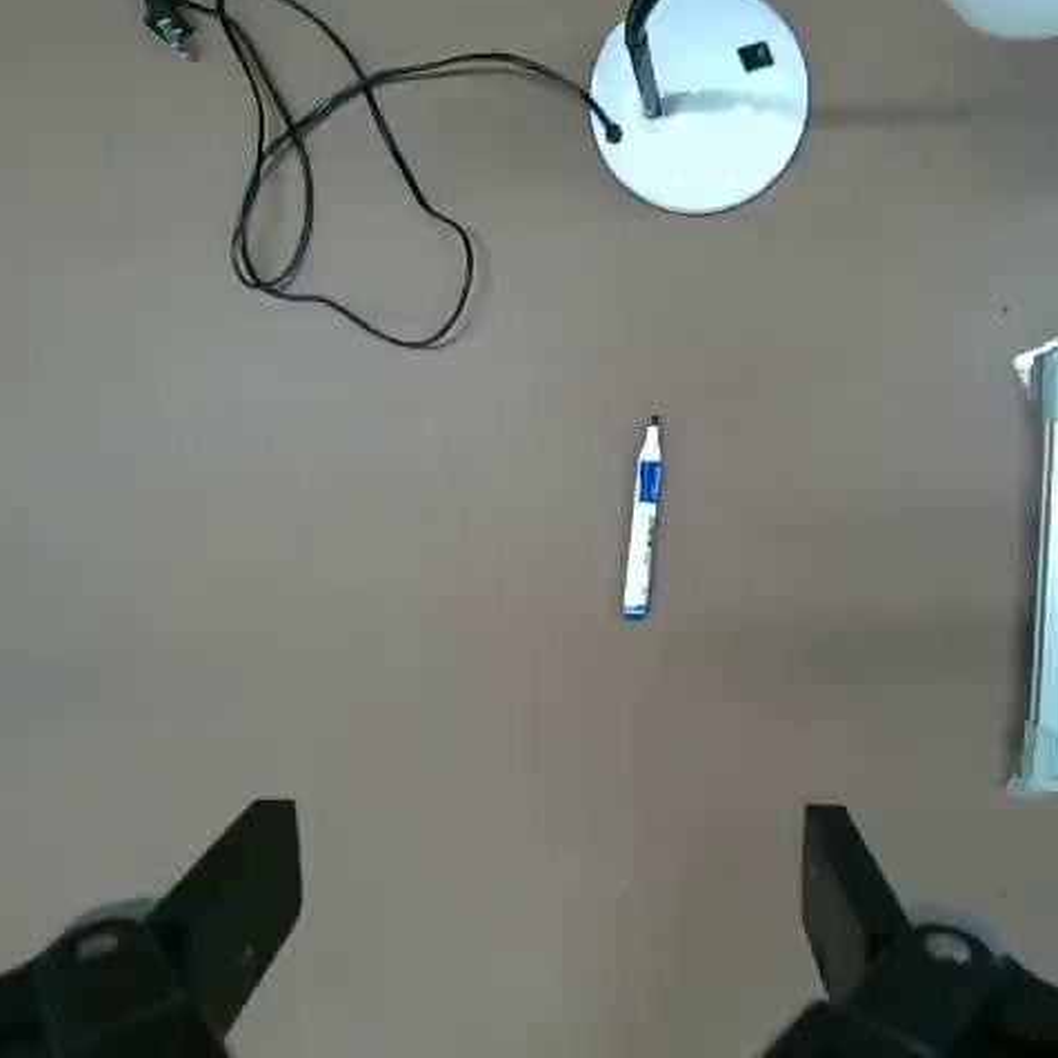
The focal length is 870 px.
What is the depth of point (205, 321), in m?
0.59
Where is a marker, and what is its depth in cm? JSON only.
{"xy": [643, 518], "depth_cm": 57.7}
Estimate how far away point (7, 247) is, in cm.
59.2
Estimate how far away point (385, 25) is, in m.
0.57
